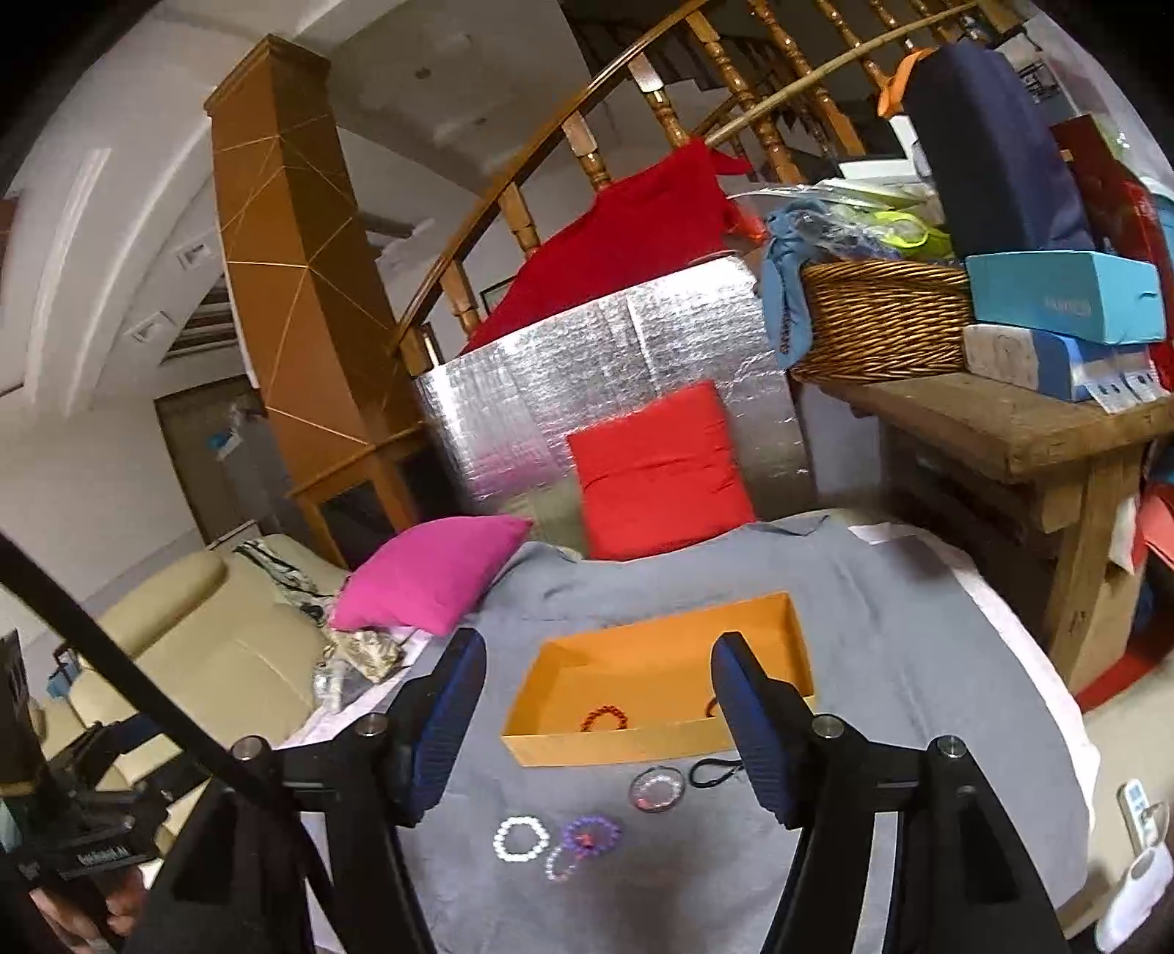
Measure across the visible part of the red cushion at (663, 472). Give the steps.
Physical size ≈ 39.1 cm
Edges: (583, 496), (732, 452)
Size in the image = √((732 − 583)² + (496 − 452)²) = 155 px
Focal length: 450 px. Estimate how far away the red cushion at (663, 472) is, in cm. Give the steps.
Distance from the camera = focal length × physical size / size in the image = 450 × 39.1 / 155 = 113.5 cm
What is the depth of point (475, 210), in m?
1.07
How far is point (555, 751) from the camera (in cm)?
48.8
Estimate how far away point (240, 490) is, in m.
3.51
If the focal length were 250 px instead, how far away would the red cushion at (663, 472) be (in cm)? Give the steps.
Distance from the camera = focal length × physical size / size in the image = 250 × 39.1 / 155 = 63.1 cm
